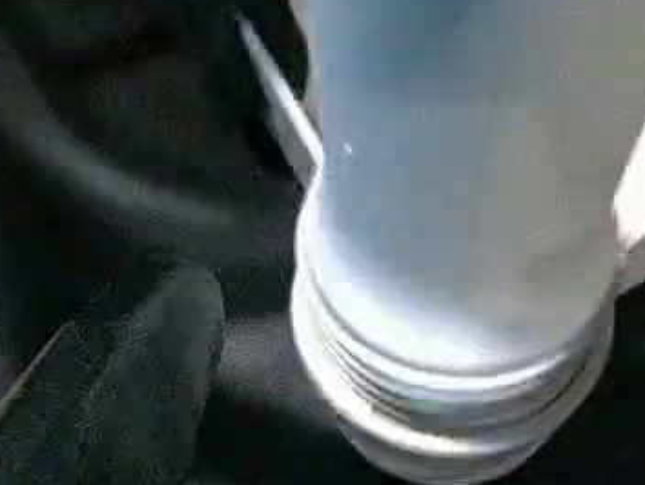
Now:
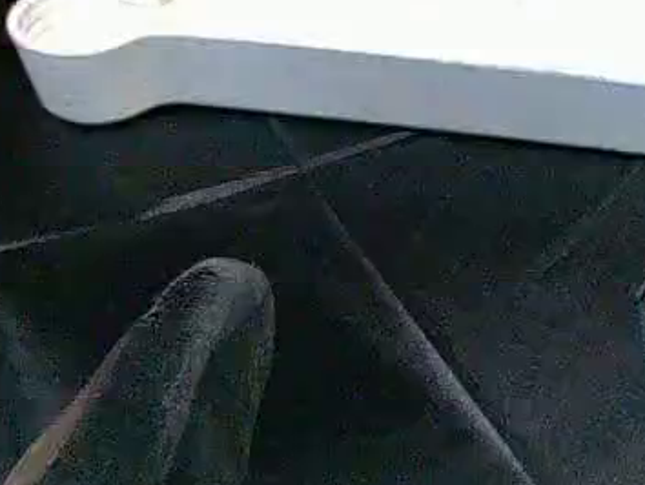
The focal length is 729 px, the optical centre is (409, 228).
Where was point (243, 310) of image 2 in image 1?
on the gripper
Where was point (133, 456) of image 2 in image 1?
on the gripper
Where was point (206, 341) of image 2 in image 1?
on the gripper
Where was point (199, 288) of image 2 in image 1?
on the gripper
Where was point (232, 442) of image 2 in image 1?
on the gripper
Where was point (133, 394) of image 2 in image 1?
on the gripper
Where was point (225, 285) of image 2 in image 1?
on the gripper
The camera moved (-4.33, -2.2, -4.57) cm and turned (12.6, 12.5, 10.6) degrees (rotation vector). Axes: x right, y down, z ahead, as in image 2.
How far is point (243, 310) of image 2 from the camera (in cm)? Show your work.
Same point in image 1: it moves with the camera, so can't triangulate
Depth ~ 8.7 cm
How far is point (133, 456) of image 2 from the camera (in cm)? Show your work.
Same point in image 1: it moves with the camera, so can't triangulate
Depth ~ 6.3 cm
